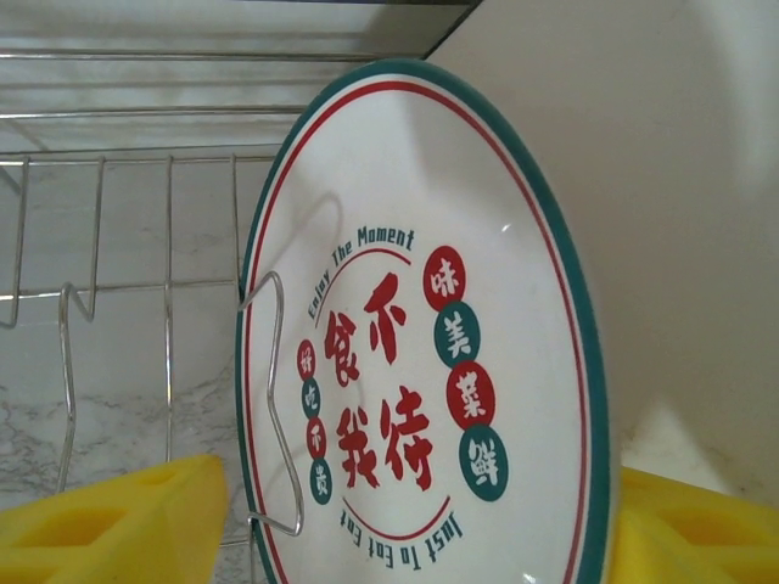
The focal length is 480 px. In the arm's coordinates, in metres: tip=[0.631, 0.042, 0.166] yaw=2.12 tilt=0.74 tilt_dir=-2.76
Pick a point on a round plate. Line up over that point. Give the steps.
Round plate: at (414, 365)
Where the gripper would land: (364, 465)
Offset right in the picture ≈ 0.011 m
Offset up in the picture ≈ 0.028 m
Picture right, in the arm's axes = (cos(yaw), sin(yaw)) = (cos(2.12), sin(2.12)) = (-0.522, 0.853)
Picture up, in the arm's axes = (-sin(yaw), cos(yaw)) = (-0.853, -0.522)
Move = offset right · picture right + offset up · picture up = 0.011 · (-0.522, 0.853) + 0.028 · (-0.853, -0.522) = (-0.030, -0.005) m
New position = tip + move = (0.631, 0.042) + (-0.030, -0.005) = (0.601, 0.037) m
Length of the move = √((-0.030)² + (-0.005)²) = 0.030 m
Lined up already (within 0.02 m)? 0.030 ≥ 0.02, so no
